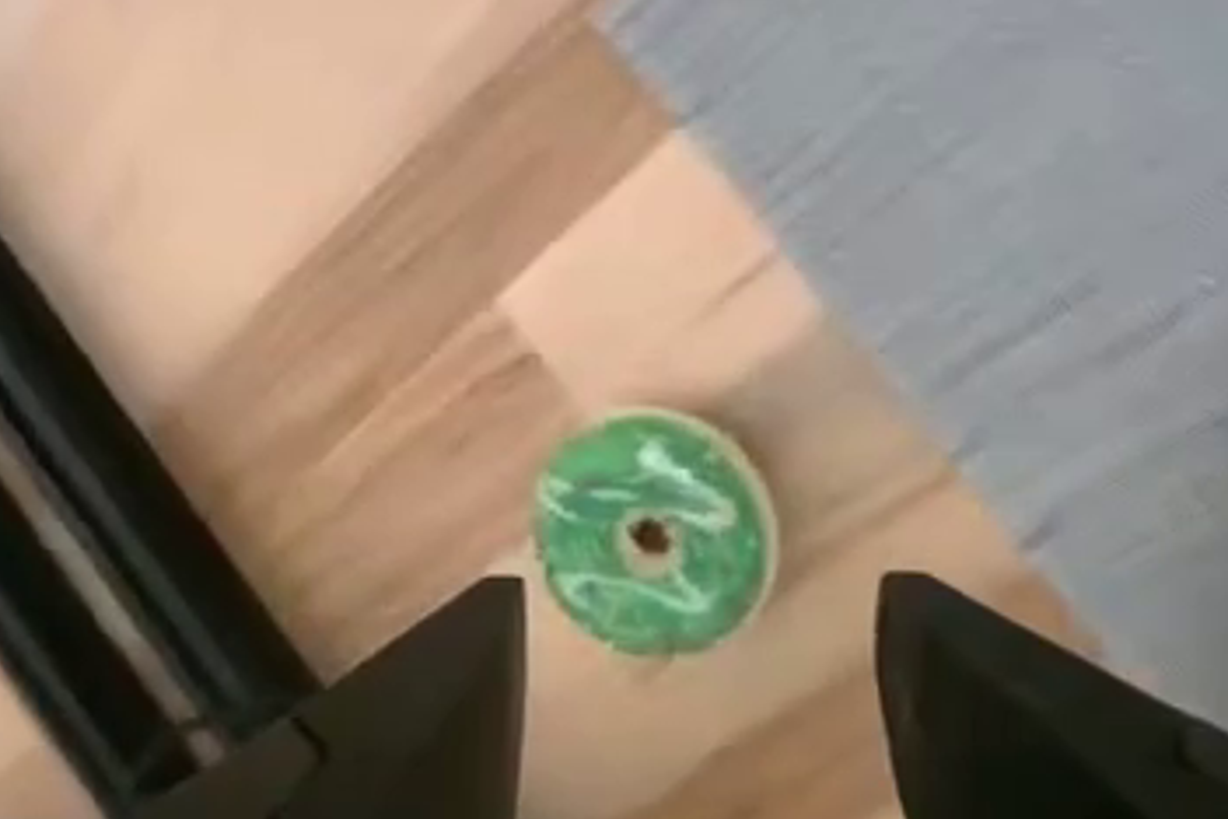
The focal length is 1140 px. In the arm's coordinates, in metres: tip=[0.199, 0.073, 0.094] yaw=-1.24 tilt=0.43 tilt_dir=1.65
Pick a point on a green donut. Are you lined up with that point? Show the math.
Green donut: pixel (659, 526)
Where the gripper would land: (911, 403)
Offset right in the image ≈ -0.048 m
Offset up in the image ≈ -0.029 m
Image right, in the arm's axes = (cos(yaw), sin(yaw)) = (cos(-1.24), sin(-1.24)) = (0.325, -0.946)
Image up, in the arm's axes = (-sin(yaw), cos(yaw)) = (0.946, 0.325)
Move = offset right * image right + offset up * image up = -0.048 * (0.325, -0.946) + (-0.029) * (0.946, 0.325) = (-0.043, 0.036) m
Target = tip + move = (0.199, 0.073) + (-0.043, 0.036) = (0.156, 0.109) m
Distance to move = sqrt((-0.043)^2 + 0.036^2) = 0.056 m
Lined up (within 0.02 m)? 0.056 >= 0.02, so no
